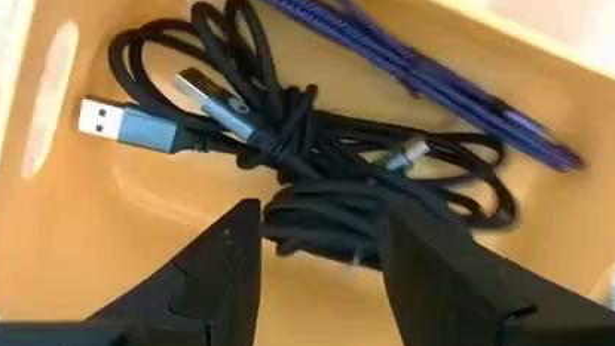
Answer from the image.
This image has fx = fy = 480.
If the silver plug near (x=116, y=123) were pushed sideways toward the image's middle, would it go left or right?

right

Sorting detections by x descending, would the yellow bin near (x=39, y=91) come before or after an object sitting exactly at the image centre?

after

